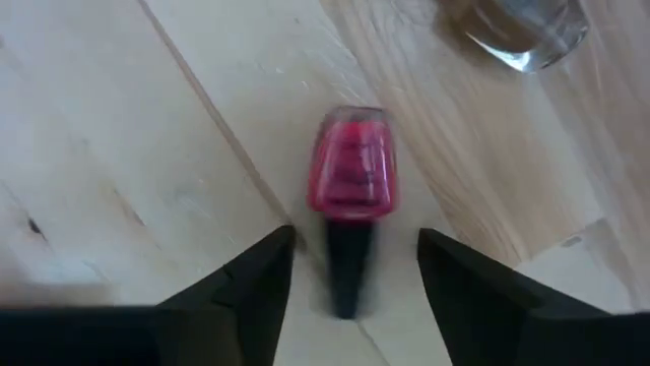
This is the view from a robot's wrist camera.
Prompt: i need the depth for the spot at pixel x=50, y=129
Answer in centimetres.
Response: 10.4

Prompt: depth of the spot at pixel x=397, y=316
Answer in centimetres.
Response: 11.2

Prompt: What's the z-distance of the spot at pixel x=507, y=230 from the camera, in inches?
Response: 4.1

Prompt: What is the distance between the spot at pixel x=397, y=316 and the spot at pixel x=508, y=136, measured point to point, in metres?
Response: 0.068

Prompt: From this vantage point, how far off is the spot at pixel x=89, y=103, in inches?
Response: 4.0

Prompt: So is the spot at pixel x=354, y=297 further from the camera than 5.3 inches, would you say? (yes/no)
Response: No.

